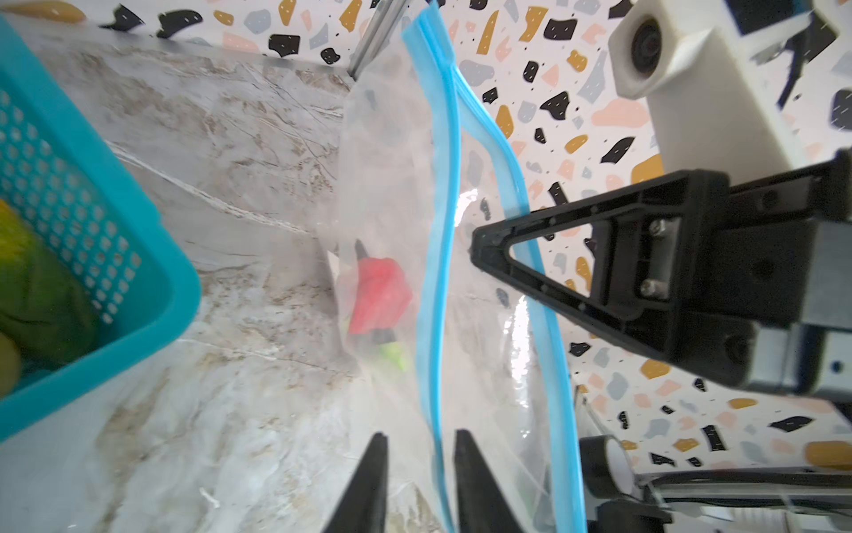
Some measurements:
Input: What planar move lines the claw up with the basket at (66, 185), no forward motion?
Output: Left by 200 millimetres, up by 57 millimetres
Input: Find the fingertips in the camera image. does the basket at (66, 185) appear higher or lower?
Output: Higher
